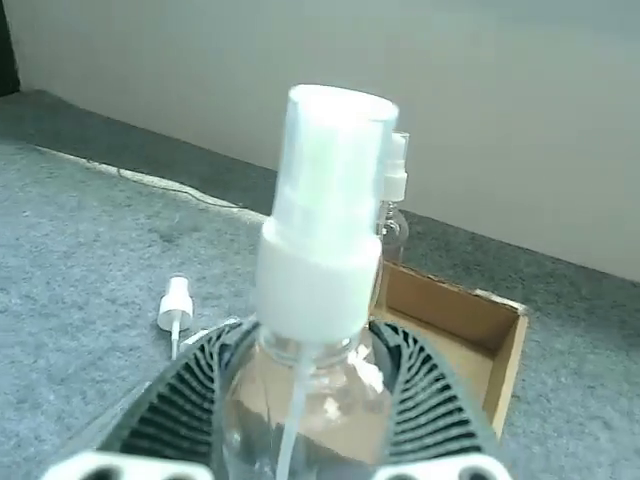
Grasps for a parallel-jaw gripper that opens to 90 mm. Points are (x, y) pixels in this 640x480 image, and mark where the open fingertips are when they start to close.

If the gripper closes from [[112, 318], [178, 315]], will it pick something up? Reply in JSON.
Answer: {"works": false, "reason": "finger_hits_object"}

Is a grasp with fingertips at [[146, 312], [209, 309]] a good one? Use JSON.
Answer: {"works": true}

